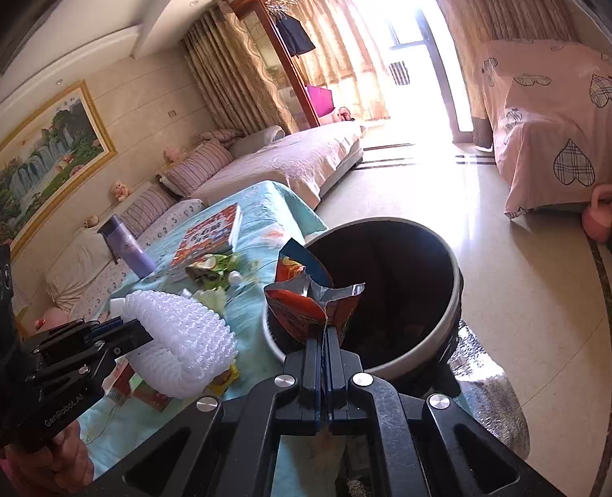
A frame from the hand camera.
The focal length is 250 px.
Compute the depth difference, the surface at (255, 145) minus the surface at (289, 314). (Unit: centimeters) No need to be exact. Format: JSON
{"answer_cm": 221}

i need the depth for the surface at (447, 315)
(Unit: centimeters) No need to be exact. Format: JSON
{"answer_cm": 16}

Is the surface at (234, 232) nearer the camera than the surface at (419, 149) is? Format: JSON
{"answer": true}

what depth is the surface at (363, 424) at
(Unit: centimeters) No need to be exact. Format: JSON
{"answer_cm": 6}

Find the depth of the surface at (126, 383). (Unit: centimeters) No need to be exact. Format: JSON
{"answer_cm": 27}

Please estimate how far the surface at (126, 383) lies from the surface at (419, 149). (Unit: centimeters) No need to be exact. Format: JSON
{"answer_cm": 224}

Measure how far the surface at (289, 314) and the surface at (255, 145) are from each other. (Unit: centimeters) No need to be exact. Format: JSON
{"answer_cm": 251}

